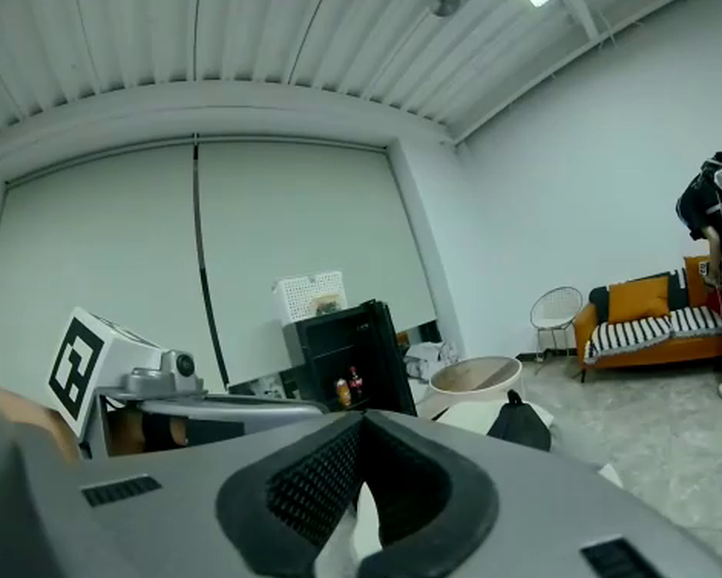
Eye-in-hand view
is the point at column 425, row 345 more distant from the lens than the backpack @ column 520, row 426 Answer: Yes.
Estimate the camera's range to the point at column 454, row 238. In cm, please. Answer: Around 209.8cm.
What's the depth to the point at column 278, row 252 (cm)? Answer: Around 152.1cm.
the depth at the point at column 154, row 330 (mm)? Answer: Around 1075mm.
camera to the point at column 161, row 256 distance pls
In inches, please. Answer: Around 46.1in.
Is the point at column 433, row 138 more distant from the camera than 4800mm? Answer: No.
